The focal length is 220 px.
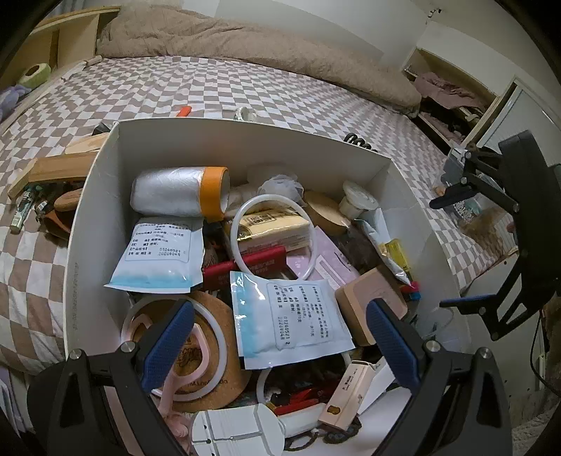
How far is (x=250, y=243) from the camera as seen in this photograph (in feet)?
0.558

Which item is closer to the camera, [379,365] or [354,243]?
[379,365]

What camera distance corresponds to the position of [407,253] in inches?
9.07

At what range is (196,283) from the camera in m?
0.120

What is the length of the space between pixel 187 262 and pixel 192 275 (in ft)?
0.037

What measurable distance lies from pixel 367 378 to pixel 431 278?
0.464 ft

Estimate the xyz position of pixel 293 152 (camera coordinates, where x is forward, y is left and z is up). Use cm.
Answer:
(19.9, -1.5, 8.7)

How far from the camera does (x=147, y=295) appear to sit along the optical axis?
0.439 ft

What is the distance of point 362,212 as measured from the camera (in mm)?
253

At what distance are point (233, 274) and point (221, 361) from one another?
0.206 feet

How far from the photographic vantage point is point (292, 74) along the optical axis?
811mm

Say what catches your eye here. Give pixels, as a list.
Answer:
- brown blanket (245, 38)
- wooden block (52, 172)
- white box (91, 196)

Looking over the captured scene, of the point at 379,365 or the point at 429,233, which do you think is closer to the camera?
the point at 379,365

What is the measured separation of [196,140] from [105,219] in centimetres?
9.6

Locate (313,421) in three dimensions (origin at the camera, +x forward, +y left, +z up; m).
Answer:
(0.117, -0.026, -0.134)

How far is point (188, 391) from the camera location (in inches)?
4.54

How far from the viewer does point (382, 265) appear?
0.208 m

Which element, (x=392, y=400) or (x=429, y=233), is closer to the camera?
(x=392, y=400)
